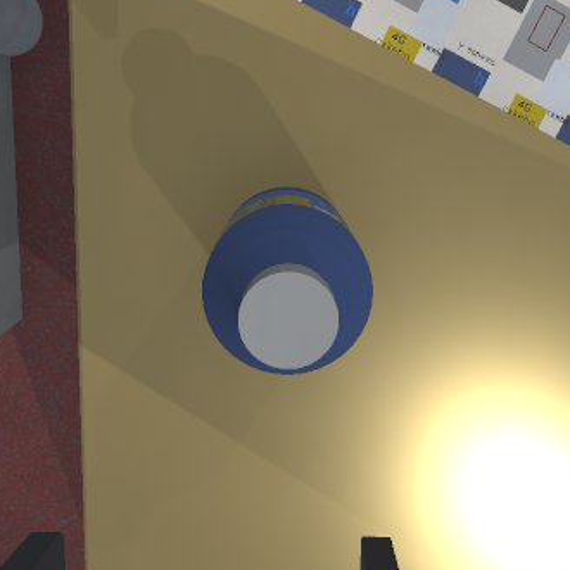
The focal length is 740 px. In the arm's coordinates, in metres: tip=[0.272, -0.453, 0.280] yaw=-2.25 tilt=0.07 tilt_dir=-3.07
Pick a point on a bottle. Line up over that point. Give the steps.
Bottle: pixel (287, 284)
Where the gripper would land: (251, 323)
Error right in the picture ≈ 0.016 m
Error up in the picture ≈ 0.044 m
Picture right, in the arm's axes = (cos(yaw), sin(yaw)) = (cos(-2.25), sin(-2.25)) = (-0.628, -0.778)
Picture up, in the arm's axes = (-sin(yaw), cos(yaw)) = (0.778, -0.628)
Move = error right · picture right + error up · picture up = 0.016 · (-0.628, -0.778) + 0.044 · (0.778, -0.628) = (0.024, -0.040) m
Target = tip + move = (0.272, -0.453) + (0.024, -0.040) = (0.296, -0.493) m
Distance to move = √(0.024² + (-0.040)²) = 0.047 m
Lined up already (within 0.02 m)? 0.047 ≥ 0.02, so no
